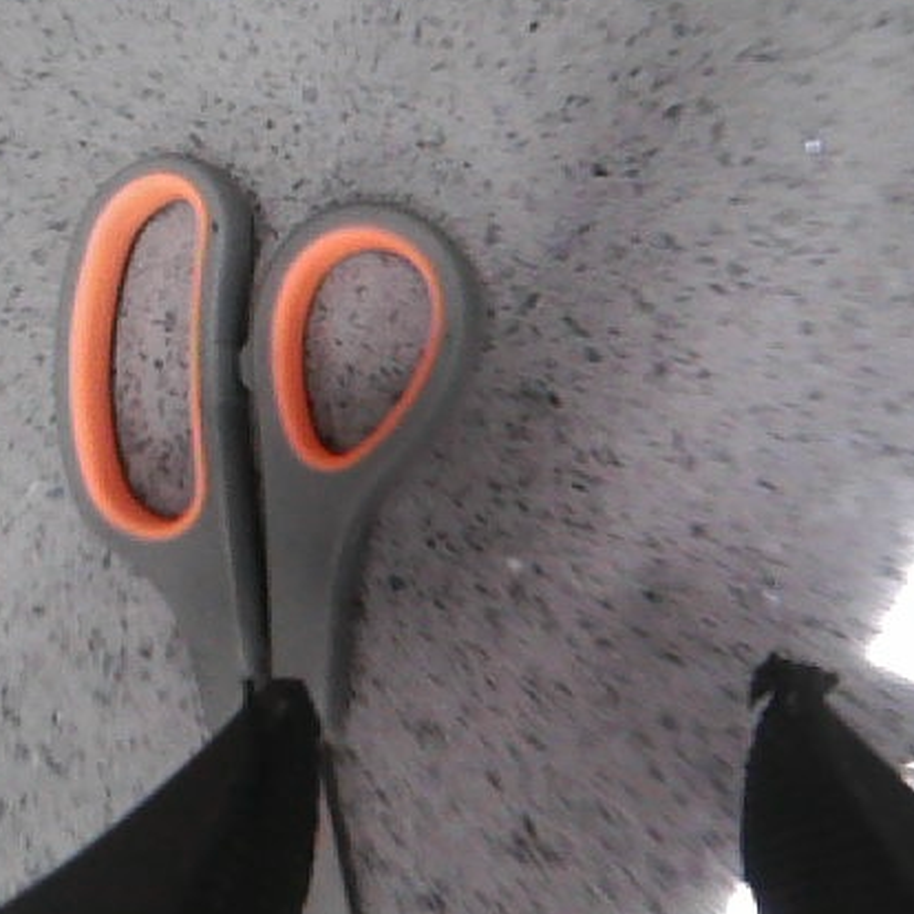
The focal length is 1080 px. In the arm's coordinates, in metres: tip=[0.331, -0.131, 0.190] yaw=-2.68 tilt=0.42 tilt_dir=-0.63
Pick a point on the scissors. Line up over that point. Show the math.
Scissors: pixel (254, 568)
Spot straight below the gripper: (610, 649)
Offset right in the picture ~ -0.064 m
Offset up in the picture ~ 0.011 m
Picture right, in the arm's axes = (cos(yaw), sin(yaw)) = (cos(-2.68), sin(-2.68)) = (-0.895, -0.445)
Picture up, in the arm's axes = (-sin(yaw), cos(yaw)) = (0.445, -0.895)
Move = offset right * picture right + offset up * picture up = -0.064 * (-0.895, -0.445) + 0.011 * (0.445, -0.895) = (0.062, 0.019) m
New position = tip + move = (0.331, -0.131) + (0.062, 0.019) = (0.393, -0.112) m
Distance to move = sqrt(0.062**2 + 0.019**2) = 0.065 m
Lined up before the move (within 0.02 m)? 0.065 >= 0.02, so no
